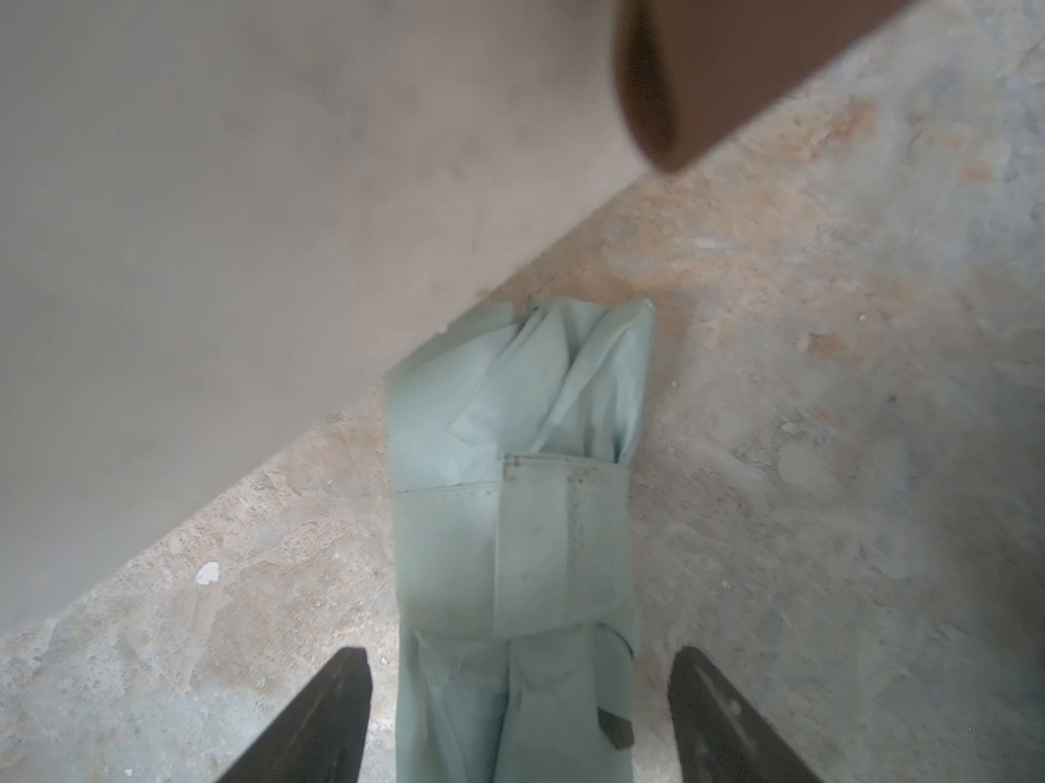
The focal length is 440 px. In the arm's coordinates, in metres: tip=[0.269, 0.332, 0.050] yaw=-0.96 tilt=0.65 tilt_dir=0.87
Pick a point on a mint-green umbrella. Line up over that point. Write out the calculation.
Mint-green umbrella: pixel (514, 400)
Going straight down, the gripper lands at: (541, 617)
Error right in the picture ≈ 0.000 m
Error up in the picture ≈ 0.052 m
Picture right, in the arm's axes = (cos(yaw), sin(yaw)) = (cos(-0.96), sin(-0.96)) = (0.574, -0.819)
Picture up, in the arm's axes = (-sin(yaw), cos(yaw)) = (0.819, 0.574)
Move = error right × picture right + error up × picture up = 0.000 × (0.574, -0.819) + 0.052 × (0.819, 0.574) = (0.043, 0.030) m
Target = tip + move = (0.269, 0.332) + (0.043, 0.030) = (0.312, 0.362) m
Distance to move = √(0.043² + 0.030²) = 0.052 m
Lined up before the move (within 0.02 m)? 0.052 ≥ 0.02, so no
